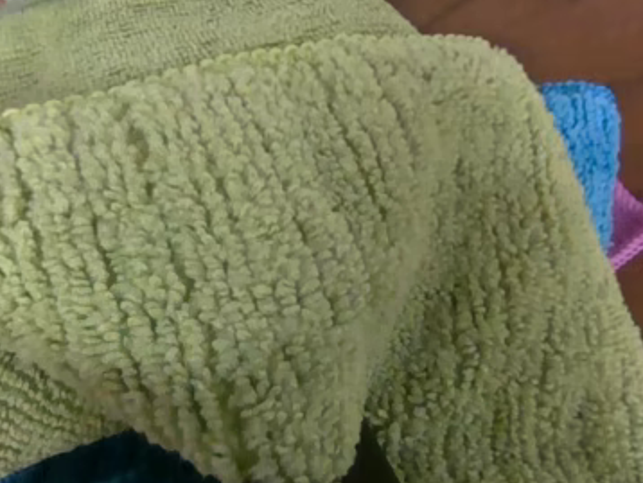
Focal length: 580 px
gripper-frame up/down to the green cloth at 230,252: Up by 3.8 centimetres
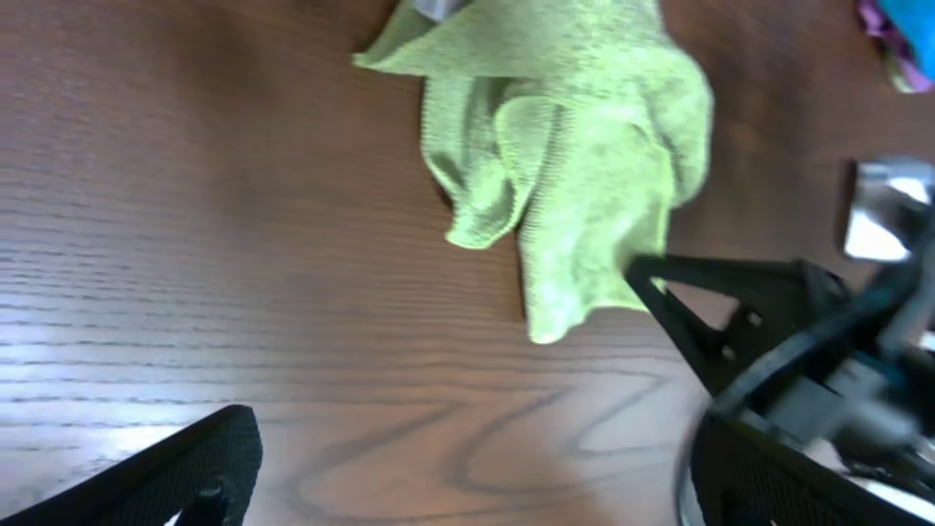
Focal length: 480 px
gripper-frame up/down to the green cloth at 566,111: Up by 4.1 centimetres
